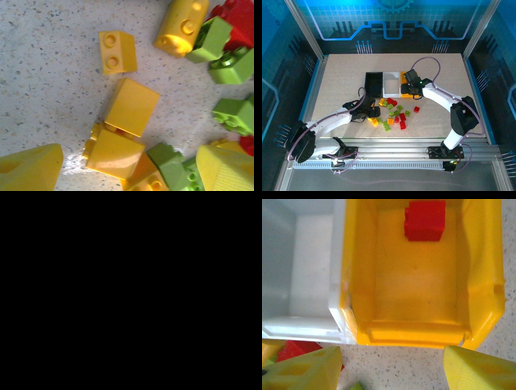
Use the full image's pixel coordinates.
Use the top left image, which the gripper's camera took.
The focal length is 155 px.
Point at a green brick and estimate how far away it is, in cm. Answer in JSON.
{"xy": [169, 156], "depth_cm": 13.8}
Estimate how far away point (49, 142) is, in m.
0.139
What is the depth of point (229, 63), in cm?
14.1
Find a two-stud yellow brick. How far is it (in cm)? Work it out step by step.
Location: (116, 52)
Edges: (115, 31), (120, 72)
Size in pixels = √((120 − 115)² + (72 − 31)²) = 41 px
True size ≈ 3.1 cm
Depth = focal length × true size ÷ size in pixels = 155 × 3.1 ÷ 41 = 11.7 cm
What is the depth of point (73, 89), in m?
0.141
